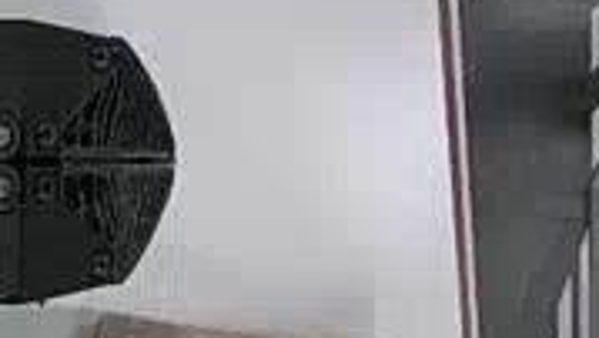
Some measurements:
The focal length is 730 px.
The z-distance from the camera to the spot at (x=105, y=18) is 23 cm.
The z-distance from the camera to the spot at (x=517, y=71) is 393 cm.
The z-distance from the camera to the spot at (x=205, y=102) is 27 cm.
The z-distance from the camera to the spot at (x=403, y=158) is 42 cm.
